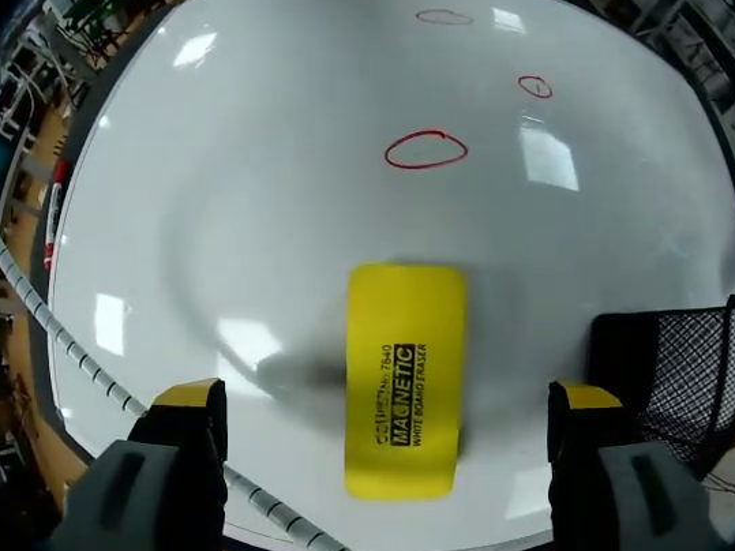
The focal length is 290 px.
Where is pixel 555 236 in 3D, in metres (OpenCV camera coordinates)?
(0.110, -0.022, 0.141)

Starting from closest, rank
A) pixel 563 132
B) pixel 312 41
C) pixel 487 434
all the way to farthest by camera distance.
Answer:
1. pixel 487 434
2. pixel 563 132
3. pixel 312 41

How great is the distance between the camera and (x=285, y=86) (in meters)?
0.16

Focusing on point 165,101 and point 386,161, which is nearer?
point 386,161

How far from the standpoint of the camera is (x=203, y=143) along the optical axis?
0.16 meters

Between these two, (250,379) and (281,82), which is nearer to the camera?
(250,379)

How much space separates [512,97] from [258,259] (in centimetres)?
19.7

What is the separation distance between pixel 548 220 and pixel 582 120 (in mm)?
104

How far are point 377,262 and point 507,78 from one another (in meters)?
0.17

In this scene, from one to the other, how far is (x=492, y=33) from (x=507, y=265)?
0.21 metres

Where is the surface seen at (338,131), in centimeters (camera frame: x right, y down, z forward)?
(-1.8, -8.5, 15.6)

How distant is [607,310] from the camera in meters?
0.13

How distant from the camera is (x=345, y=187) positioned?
15.1cm

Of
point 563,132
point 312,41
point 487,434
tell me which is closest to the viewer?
point 487,434

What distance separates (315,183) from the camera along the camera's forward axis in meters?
0.15

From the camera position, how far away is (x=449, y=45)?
6.43 inches

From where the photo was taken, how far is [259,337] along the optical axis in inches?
5.61

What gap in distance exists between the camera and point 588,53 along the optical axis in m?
0.16

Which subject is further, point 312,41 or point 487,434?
point 312,41

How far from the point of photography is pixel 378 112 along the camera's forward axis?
0.514 ft

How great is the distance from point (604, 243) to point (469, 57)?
0.17 m

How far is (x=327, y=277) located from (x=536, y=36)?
289 millimetres

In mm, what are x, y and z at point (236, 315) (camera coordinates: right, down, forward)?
(-72, 22, 145)
